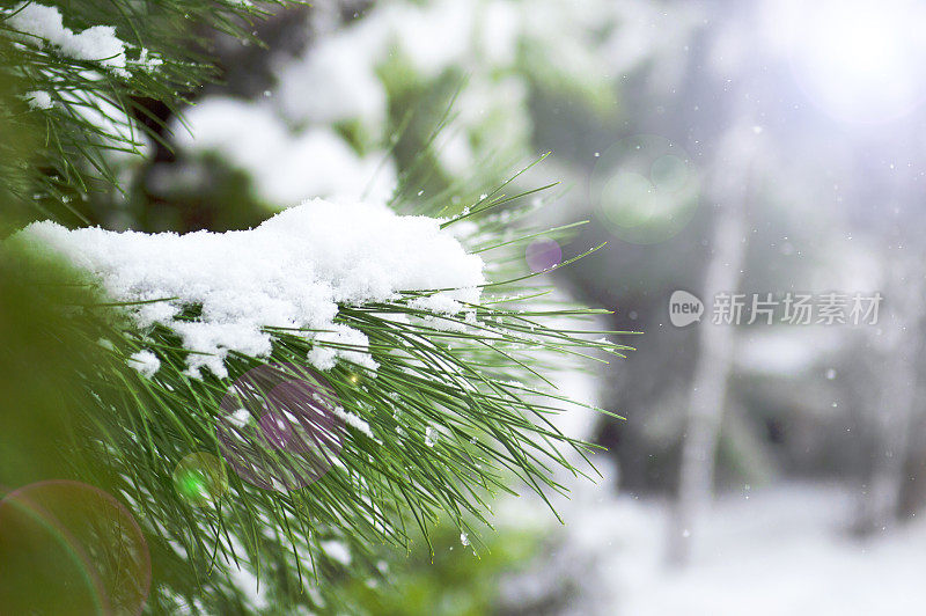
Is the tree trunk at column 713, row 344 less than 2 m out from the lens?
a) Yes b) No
b)

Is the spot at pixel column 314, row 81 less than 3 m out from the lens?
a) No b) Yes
b)

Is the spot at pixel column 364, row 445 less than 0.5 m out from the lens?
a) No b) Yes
a)

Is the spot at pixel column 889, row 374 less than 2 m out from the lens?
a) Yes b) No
b)

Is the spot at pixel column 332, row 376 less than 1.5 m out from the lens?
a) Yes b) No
a)

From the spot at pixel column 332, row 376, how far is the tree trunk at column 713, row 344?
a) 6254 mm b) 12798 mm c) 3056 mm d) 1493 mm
c)

